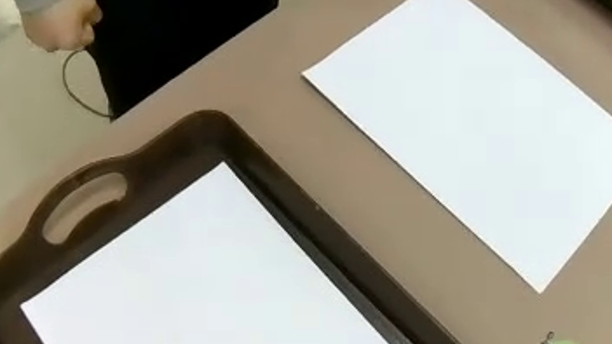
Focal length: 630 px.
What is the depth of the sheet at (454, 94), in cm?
62.6
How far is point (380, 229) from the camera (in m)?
0.531
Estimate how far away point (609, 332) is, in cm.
50.8
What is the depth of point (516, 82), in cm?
61.9
